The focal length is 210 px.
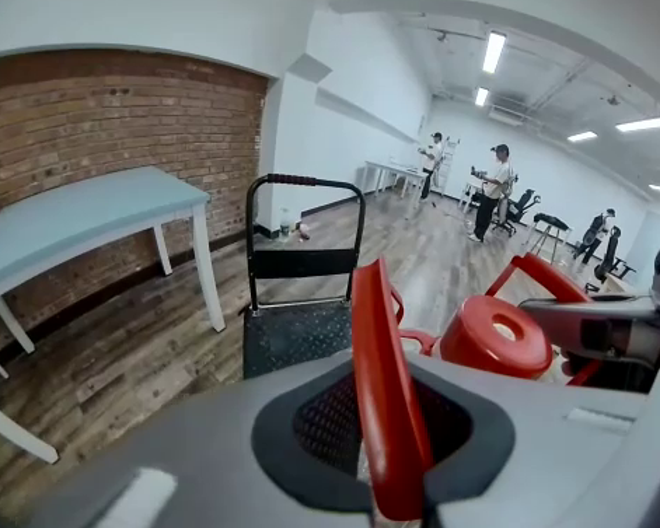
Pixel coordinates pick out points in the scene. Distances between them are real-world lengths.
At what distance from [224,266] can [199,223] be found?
34.46 inches

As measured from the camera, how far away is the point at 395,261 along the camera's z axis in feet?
6.530

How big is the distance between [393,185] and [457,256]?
359.3 cm

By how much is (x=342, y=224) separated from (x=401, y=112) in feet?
9.824

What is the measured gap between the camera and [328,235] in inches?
88.46

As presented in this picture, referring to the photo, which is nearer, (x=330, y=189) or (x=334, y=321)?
(x=334, y=321)

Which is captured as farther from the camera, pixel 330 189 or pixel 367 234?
pixel 330 189

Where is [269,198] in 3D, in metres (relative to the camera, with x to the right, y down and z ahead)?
(-0.546, -0.575, 1.827)

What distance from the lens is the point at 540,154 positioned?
3.495m

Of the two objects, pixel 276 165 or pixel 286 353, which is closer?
pixel 286 353

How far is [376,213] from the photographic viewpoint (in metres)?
3.164

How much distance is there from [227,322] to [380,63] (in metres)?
3.549

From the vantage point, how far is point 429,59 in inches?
112.61

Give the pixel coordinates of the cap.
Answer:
(498, 335)

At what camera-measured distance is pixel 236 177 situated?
5.324 feet

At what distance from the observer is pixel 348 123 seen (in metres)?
2.474

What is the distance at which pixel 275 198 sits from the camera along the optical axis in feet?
6.018

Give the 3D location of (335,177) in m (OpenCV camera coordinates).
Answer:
(0.052, -1.214, 2.809)
